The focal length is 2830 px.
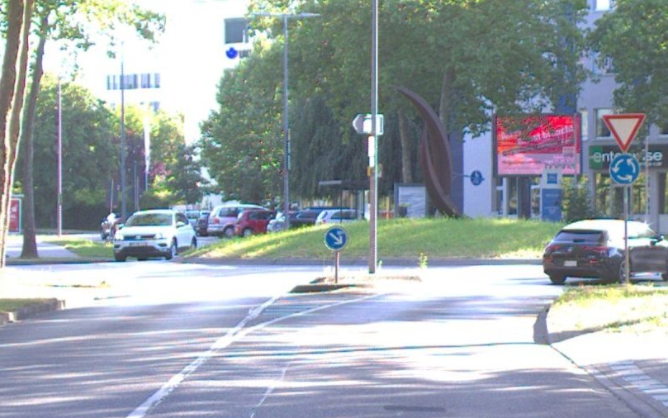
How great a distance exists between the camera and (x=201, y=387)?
77.8ft

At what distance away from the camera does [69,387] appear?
78.2 feet

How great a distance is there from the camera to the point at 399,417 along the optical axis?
20.9 meters

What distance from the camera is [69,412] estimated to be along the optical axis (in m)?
20.8

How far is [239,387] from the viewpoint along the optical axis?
2381 centimetres

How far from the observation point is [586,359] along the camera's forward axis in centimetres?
2867

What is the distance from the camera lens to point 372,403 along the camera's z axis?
22.0m
